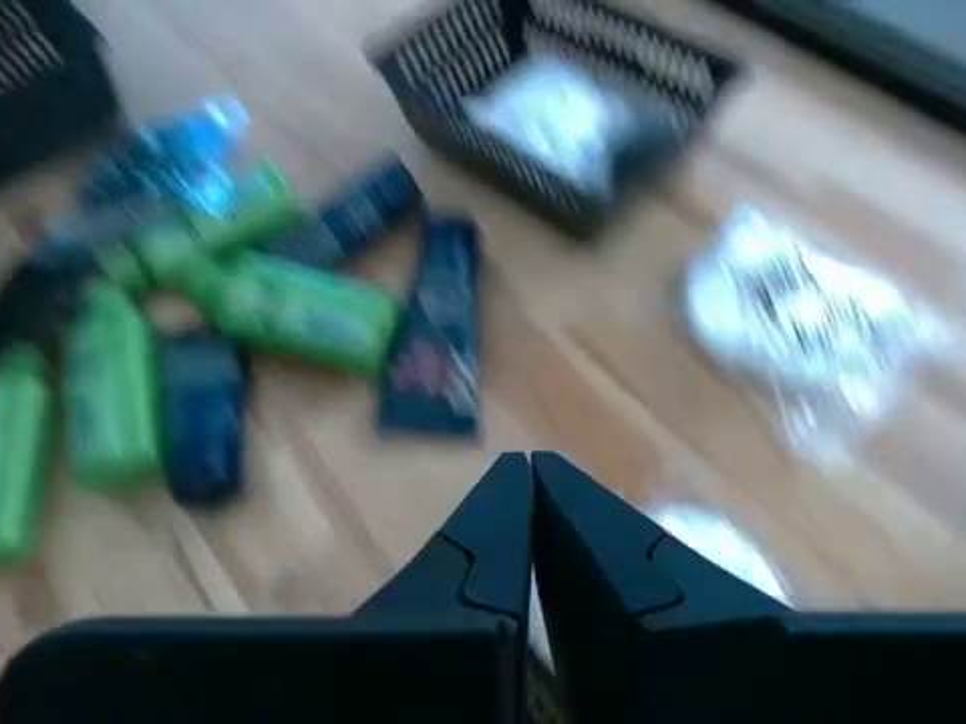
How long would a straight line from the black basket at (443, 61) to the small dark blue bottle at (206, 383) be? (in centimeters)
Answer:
Around 21.3 cm, point to point.
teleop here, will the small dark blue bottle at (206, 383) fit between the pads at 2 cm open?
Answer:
no
